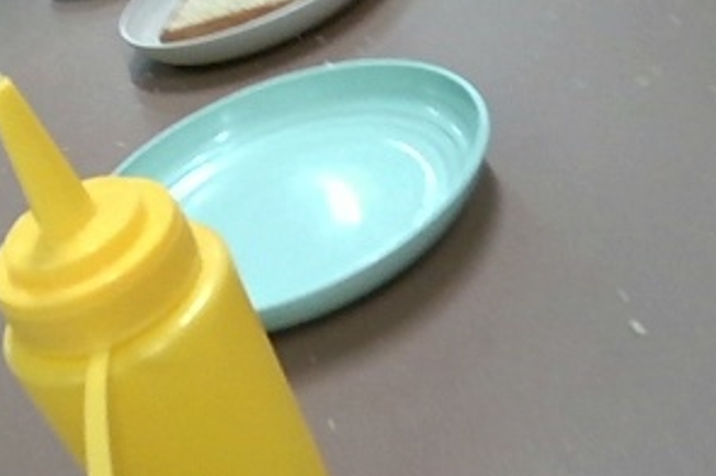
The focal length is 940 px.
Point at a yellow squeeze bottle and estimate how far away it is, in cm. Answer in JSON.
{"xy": [139, 350], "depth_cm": 16.9}
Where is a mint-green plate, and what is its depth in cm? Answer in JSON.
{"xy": [333, 171], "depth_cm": 44.8}
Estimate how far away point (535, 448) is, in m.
0.293
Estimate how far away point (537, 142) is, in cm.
41.5
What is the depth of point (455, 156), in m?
0.409
